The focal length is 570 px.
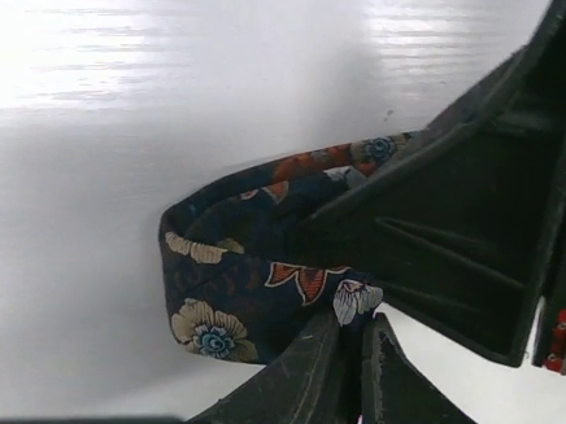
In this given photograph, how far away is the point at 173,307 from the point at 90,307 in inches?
1.13

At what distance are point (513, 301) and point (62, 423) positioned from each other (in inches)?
4.76

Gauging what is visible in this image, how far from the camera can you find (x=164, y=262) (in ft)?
0.562

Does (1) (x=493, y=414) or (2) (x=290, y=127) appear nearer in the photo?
(2) (x=290, y=127)

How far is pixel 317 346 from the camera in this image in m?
0.110

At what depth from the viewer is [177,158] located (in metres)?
0.182

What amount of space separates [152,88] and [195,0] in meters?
0.029

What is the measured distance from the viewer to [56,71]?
6.60 inches

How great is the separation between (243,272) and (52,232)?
0.058 metres

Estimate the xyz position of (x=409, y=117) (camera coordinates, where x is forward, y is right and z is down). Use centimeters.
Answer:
(21.0, 4.8, -3.6)

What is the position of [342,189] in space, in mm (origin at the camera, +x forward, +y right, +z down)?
(187, 20, -7)

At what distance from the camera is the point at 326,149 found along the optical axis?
0.195 metres

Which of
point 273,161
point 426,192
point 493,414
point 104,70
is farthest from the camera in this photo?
point 493,414

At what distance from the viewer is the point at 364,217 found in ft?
0.531

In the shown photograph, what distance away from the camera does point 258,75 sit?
0.616ft

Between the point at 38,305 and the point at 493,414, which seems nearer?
the point at 38,305

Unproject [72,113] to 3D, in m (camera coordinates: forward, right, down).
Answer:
(0.170, -0.057, -0.027)

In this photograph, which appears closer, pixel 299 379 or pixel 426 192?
pixel 299 379

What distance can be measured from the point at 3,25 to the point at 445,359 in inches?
7.56

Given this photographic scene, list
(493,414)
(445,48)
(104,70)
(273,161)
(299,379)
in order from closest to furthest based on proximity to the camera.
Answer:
(299,379), (104,70), (273,161), (445,48), (493,414)

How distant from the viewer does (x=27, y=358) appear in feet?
0.567

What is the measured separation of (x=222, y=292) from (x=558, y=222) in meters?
0.088

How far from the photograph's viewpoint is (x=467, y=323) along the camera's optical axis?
14.4cm
